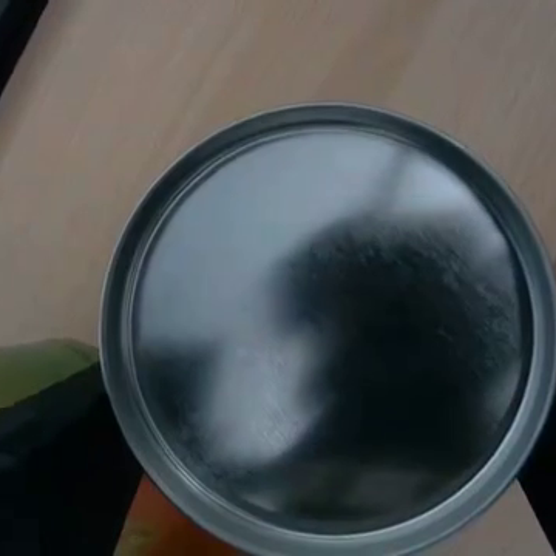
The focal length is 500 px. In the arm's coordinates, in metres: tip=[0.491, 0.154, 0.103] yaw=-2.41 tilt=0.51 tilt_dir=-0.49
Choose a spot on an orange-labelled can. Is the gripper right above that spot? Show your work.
Orange-labelled can: pixel (331, 309)
Spot straight below the gripper: (335, 370)
Gap right in the image ≈ 0.003 m
Gap up in the image ≈ 0.011 m
Image right, in the arm's axes = (cos(yaw), sin(yaw)) = (cos(-2.41), sin(-2.41)) = (-0.744, -0.668)
Image up, in the arm's axes = (-sin(yaw), cos(yaw)) = (0.668, -0.744)
Move = gap right · image right + gap up · image up = 0.003 · (-0.744, -0.668) + 0.011 · (0.668, -0.744) = (0.005, -0.010) m
New position = tip + move = (0.491, 0.154) + (0.005, -0.010) = (0.496, 0.144) m
Distance to move = √(0.005² + (-0.010)²) = 0.011 m
Lined up (within 0.02 m)? 0.011 < 0.02, so yes
